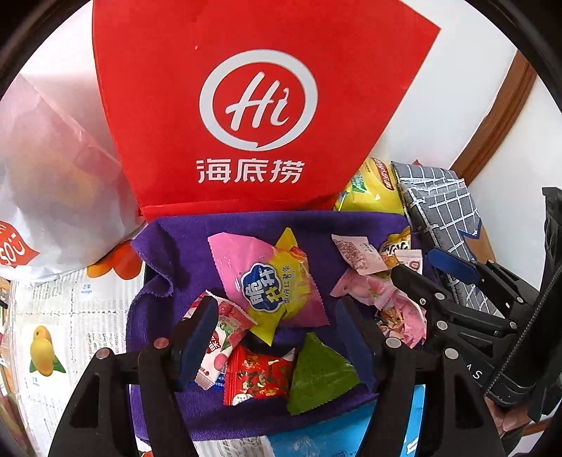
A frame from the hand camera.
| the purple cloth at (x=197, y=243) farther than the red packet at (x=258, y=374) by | 3 inches. |
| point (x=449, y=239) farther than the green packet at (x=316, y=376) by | 6 inches. |
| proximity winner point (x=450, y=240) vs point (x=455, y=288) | Point (x=455, y=288). |
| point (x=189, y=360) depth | 3 inches. |
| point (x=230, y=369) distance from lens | 6 inches. |
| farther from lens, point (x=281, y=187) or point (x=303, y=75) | Point (x=281, y=187). |
